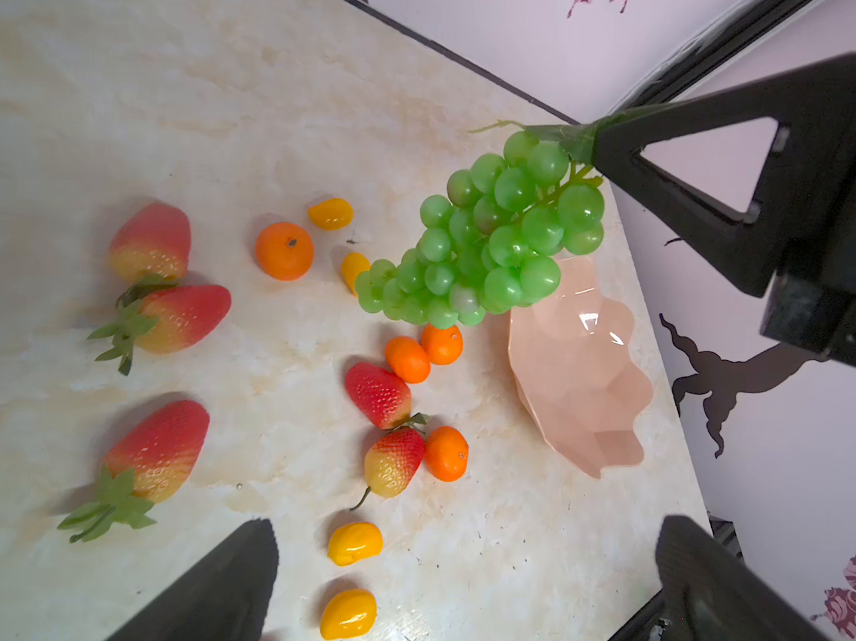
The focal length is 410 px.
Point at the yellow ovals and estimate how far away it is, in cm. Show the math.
Location: (354, 541)
Opposite edges: (328, 552), (380, 533)
Apparent size = sqrt((380 - 328)^2 + (552 - 533)^2) = 55 px
True size: about 3.7 cm
Distance = focal length * true size / apparent size = 410 * 3.7 / 55 = 27.6 cm
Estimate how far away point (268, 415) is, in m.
0.289
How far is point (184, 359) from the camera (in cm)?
26.7
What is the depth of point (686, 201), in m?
0.149
